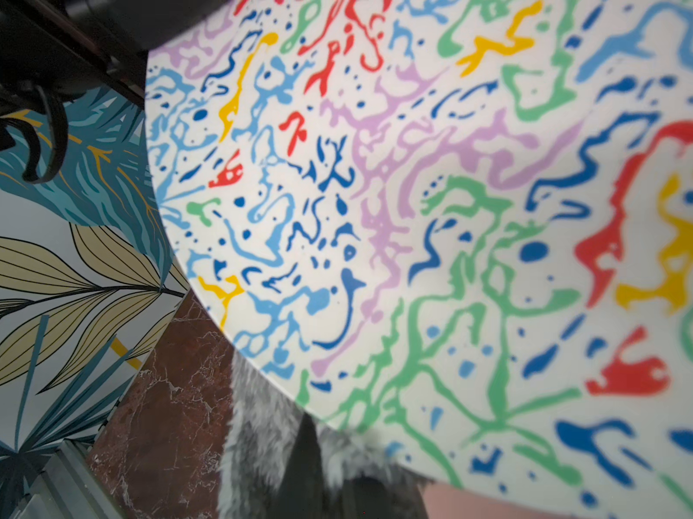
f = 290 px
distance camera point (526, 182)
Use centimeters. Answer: around 7.8 cm
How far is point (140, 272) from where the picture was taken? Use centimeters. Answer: around 54.3 cm
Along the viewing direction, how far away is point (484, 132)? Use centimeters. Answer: around 8.2 cm
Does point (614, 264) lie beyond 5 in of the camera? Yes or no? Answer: no
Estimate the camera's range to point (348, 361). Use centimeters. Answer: around 8.4 cm
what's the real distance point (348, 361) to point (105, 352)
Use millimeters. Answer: around 621 mm
